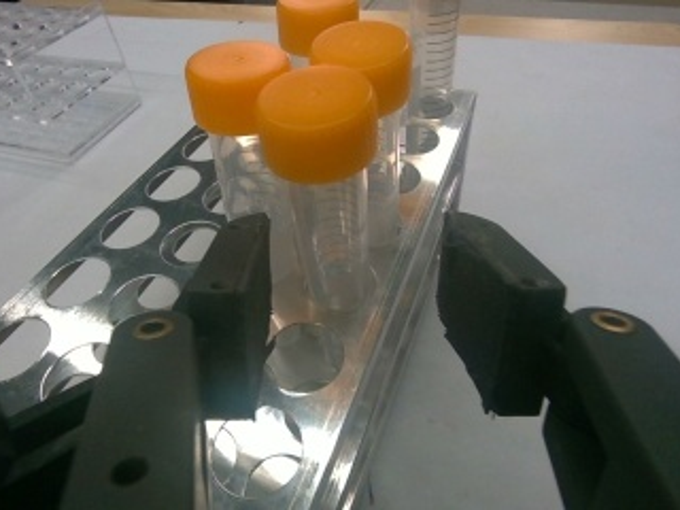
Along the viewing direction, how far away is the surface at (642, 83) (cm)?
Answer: 32.3 cm
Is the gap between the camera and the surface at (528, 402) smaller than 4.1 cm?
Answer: no
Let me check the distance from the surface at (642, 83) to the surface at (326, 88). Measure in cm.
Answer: 33.4 cm
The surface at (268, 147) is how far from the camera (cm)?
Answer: 7.9 cm
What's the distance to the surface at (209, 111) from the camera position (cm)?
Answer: 9.0 cm
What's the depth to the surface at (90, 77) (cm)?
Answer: 30.3 cm
